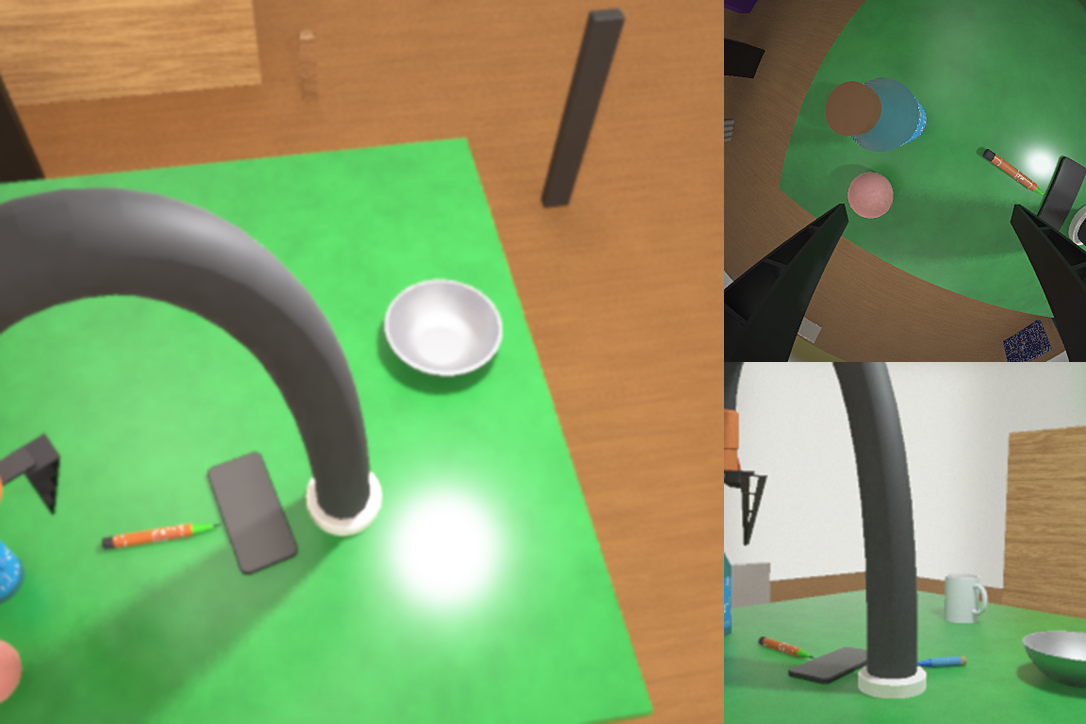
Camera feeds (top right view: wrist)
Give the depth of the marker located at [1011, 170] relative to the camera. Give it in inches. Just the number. 9.2
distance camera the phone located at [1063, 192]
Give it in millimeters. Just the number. 229
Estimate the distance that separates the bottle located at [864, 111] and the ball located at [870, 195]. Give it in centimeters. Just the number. 15.3
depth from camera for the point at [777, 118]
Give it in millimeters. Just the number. 986
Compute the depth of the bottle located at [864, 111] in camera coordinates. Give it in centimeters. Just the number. 8.7
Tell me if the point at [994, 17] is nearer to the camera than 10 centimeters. No
